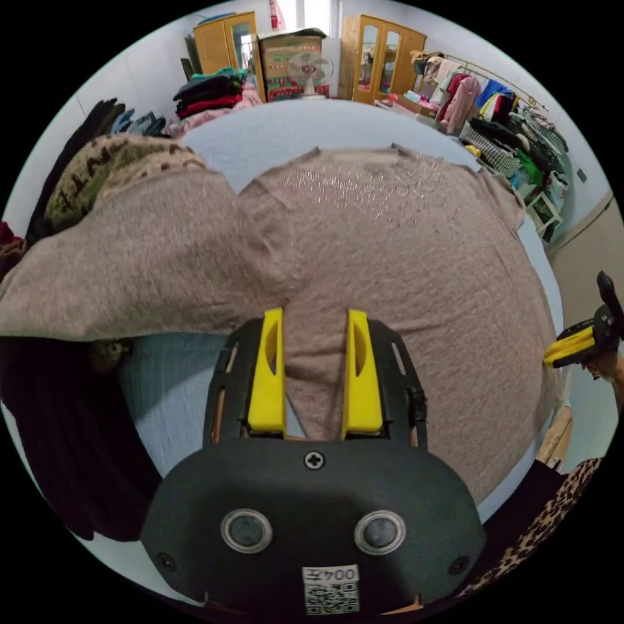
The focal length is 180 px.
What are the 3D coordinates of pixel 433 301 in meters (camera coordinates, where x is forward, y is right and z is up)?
(0.178, 0.134, 0.017)

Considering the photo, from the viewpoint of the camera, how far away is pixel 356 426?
0.061 meters

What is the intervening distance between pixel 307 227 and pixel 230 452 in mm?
214

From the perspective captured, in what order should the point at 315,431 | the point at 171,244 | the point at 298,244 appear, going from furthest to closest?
the point at 298,244 → the point at 315,431 → the point at 171,244

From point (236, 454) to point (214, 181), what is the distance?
0.763 feet

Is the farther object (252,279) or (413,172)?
(413,172)

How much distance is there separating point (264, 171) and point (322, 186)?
11.0 cm

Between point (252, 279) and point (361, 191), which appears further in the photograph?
point (361, 191)

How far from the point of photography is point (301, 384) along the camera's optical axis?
159 mm

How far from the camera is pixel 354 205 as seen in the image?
8.25 inches

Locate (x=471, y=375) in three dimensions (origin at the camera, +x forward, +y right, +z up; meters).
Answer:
(0.157, 0.181, -0.067)

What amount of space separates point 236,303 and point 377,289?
0.441 ft

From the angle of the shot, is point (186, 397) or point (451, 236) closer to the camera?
point (186, 397)

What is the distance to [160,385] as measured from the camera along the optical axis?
0.157m

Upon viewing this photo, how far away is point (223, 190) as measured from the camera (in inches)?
5.93

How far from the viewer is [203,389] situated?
0.158 m

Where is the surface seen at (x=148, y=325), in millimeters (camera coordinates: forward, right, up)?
(112, -133, -7)

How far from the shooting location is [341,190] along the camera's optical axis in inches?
8.54

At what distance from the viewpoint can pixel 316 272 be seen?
0.593 ft

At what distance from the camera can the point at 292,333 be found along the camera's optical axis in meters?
0.163

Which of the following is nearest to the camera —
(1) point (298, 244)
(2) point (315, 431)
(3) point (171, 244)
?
(3) point (171, 244)

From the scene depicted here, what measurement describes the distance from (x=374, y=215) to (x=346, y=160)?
0.141 metres

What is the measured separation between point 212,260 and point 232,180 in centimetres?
21.3
